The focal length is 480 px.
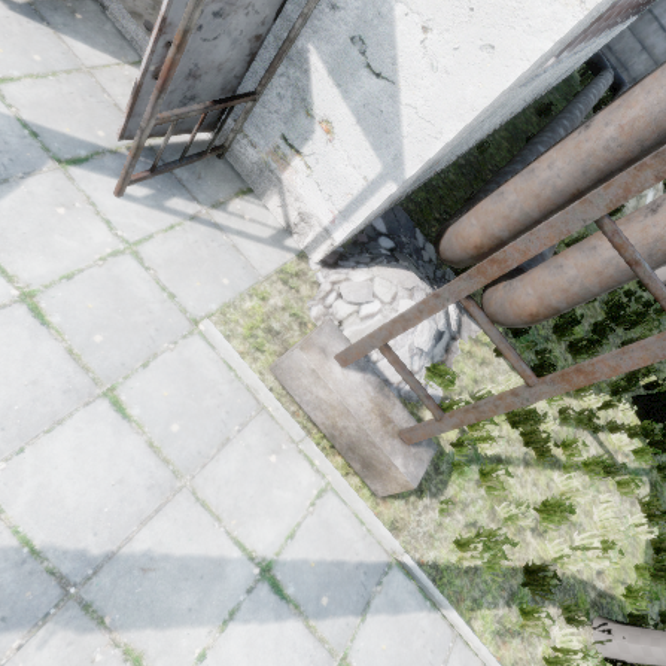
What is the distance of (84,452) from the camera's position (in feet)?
12.4

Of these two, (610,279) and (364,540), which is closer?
(610,279)

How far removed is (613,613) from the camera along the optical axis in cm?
647

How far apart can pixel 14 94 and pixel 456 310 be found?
564 centimetres

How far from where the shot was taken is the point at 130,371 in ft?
13.7

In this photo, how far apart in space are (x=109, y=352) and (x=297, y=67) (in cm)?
323

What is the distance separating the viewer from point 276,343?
5.13 m

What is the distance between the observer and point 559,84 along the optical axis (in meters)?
16.0

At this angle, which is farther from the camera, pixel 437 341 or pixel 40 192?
pixel 437 341

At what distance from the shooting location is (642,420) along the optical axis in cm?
903

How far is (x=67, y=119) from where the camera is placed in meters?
4.75

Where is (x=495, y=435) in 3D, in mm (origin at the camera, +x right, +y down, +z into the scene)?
(2215, 1372, 6537)

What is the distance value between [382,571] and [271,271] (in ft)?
10.8

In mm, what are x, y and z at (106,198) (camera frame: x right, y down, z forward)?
(-2215, -1330, 4665)

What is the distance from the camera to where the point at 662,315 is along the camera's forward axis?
38.5 ft

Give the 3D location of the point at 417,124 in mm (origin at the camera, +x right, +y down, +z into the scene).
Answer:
(788, -1934, 4229)

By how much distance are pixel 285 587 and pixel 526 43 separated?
15.8 ft

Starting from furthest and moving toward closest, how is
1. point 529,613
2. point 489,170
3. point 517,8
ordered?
point 489,170, point 529,613, point 517,8

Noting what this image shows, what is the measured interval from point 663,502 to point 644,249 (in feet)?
20.7

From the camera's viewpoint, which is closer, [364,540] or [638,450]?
[364,540]

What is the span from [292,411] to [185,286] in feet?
5.42

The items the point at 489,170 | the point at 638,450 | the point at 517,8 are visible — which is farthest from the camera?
the point at 489,170

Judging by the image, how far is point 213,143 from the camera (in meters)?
5.20
